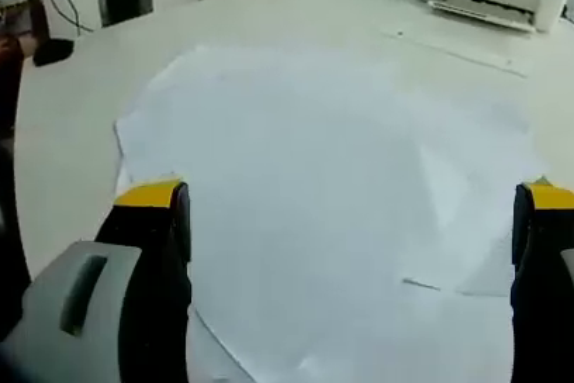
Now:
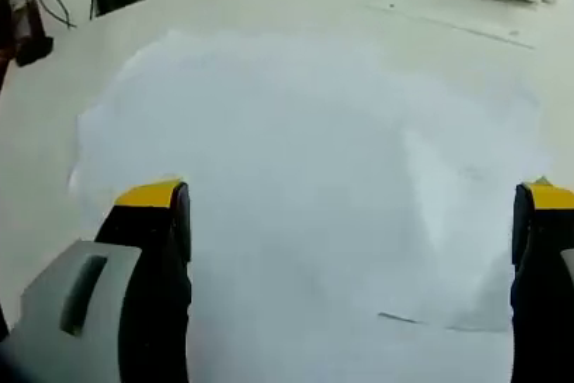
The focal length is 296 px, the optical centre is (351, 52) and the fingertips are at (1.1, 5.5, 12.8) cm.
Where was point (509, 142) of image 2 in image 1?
[506, 156]
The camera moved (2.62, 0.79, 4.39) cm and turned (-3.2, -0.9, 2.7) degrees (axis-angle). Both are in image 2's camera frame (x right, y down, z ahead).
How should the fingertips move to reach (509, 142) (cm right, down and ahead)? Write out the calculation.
Same point in image 1: (506, 156)
Lens distortion: too large to triangulate
Estimated depth: about 19.0 cm
Right of the camera: about 11.7 cm
Down from the camera: about 6.7 cm
From the fingertips = (right, down, depth) - fingertips = (11.7, 6.7, 19.0) - (1.1, 5.5, 12.8) = (10.6, 1.2, 6.2) cm
Would the fingertips close on that exact spot? no
